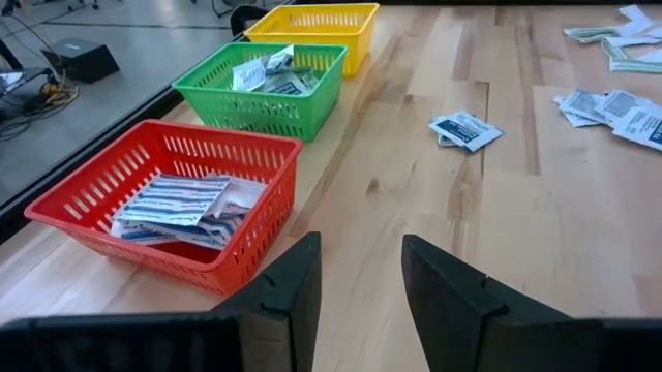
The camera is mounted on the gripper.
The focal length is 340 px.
Would the red basket at (176, 149) be on the left or right hand side of a person facing the camera head-on?
Right
After flipping this image so top swaps with bottom, is the red basket at (176, 149) on the left or right?
Left
